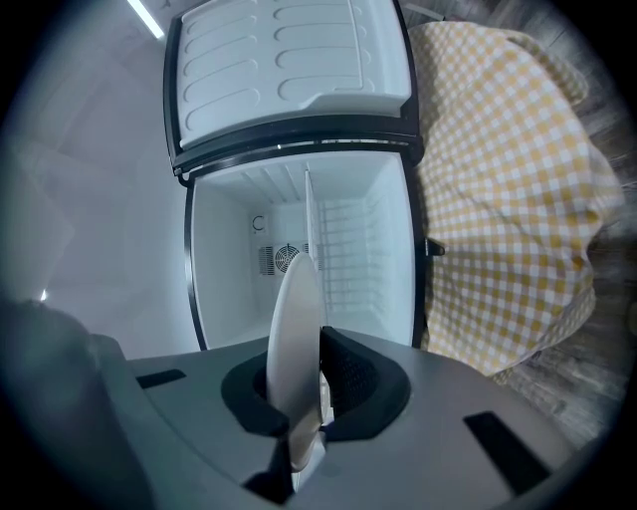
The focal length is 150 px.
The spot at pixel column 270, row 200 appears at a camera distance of 16.1 in.
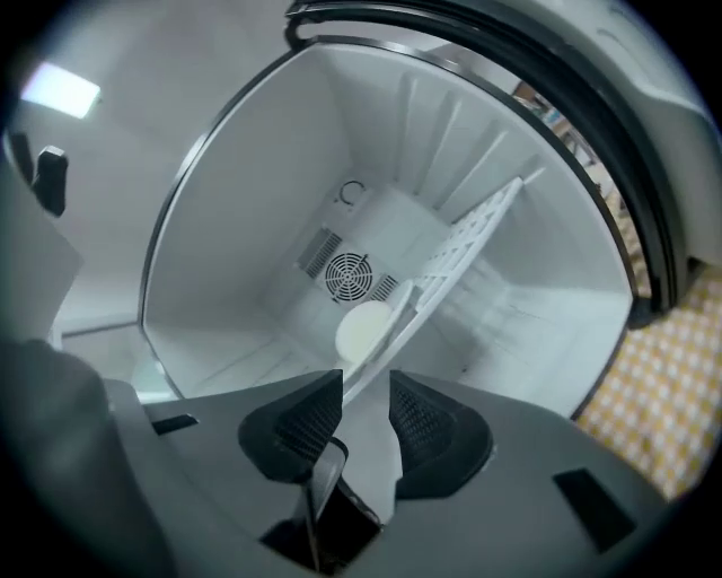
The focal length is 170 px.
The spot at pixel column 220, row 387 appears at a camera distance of 6.1 in.
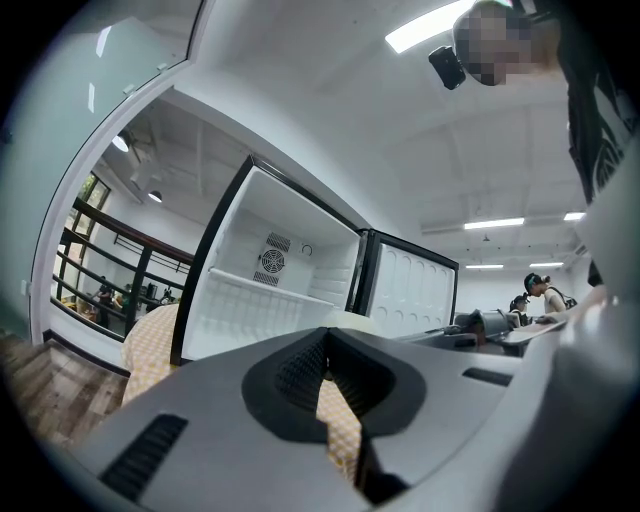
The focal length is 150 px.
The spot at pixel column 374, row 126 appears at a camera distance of 76.0 in.
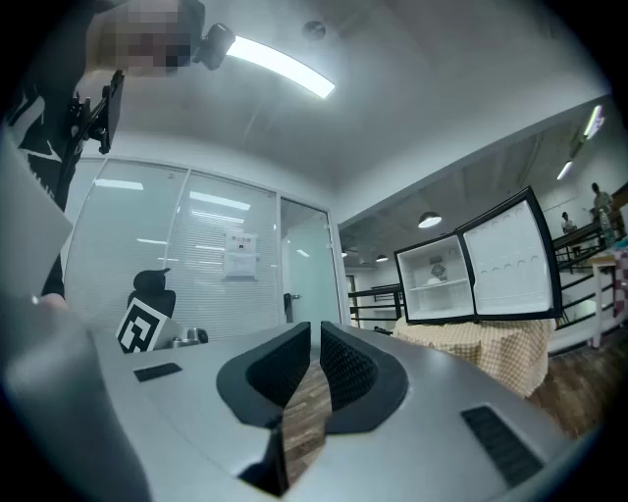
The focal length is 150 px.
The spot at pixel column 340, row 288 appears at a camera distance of 85.1 in.
